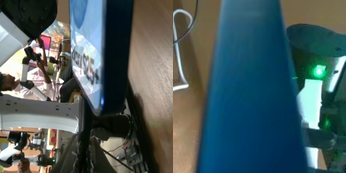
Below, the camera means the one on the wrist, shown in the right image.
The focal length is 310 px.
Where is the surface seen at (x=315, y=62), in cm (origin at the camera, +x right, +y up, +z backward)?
(4.4, 1.9, -24.0)

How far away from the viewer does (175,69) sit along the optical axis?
83.3 centimetres

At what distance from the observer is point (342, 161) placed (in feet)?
0.897

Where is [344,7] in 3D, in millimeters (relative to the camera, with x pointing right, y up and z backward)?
(267, 250, -968)

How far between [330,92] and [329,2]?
0.774m

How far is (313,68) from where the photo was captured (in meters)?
0.242

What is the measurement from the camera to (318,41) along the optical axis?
25.7 cm

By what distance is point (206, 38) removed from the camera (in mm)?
1042

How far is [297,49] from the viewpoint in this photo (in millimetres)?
240

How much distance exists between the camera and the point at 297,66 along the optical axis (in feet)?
0.803

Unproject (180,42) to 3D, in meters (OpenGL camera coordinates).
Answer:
(-0.237, 0.134, -0.925)

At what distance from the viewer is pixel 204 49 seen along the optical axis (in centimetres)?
104.6

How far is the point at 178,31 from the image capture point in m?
0.916
